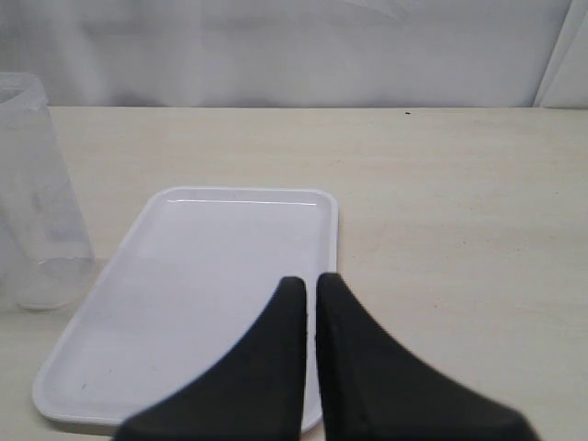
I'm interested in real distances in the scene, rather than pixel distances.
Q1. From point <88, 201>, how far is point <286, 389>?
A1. ~48.6 cm

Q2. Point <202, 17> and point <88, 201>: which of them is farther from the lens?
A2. point <202, 17>

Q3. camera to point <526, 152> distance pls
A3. ~55.2 cm

